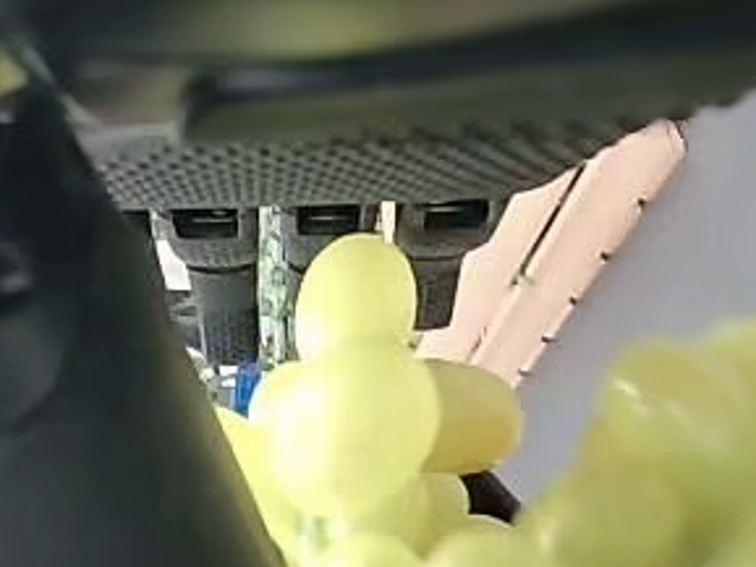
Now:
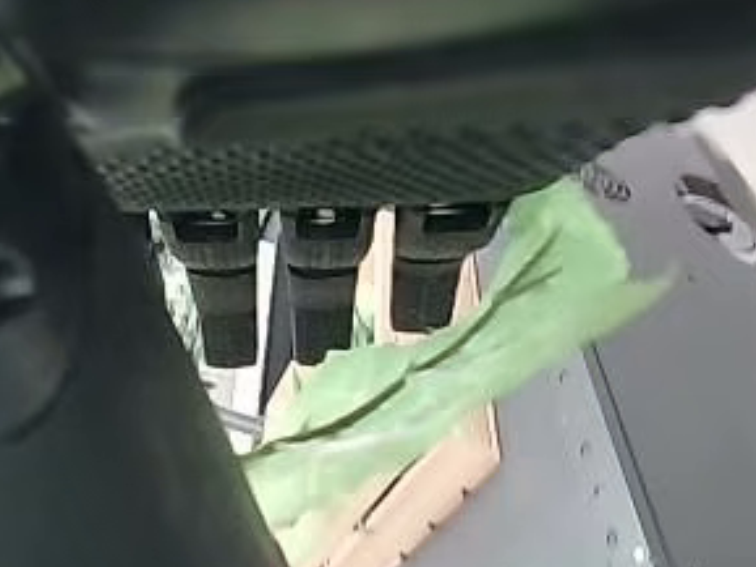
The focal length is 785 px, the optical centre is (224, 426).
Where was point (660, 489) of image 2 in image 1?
out of view
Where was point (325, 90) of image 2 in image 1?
on the gripper
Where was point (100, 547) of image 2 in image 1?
on the gripper
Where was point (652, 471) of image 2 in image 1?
out of view
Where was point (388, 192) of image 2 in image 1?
on the gripper
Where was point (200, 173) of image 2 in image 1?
on the gripper
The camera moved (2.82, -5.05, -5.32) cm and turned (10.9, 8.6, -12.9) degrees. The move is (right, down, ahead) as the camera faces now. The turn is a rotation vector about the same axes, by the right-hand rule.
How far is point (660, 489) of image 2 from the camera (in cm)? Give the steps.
In image 1: out of view, so can't triangulate
Estimated depth ≈ 58.3 cm
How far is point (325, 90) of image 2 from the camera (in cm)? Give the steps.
In image 1: it moves with the camera, so can't triangulate
Estimated depth ≈ 5.4 cm
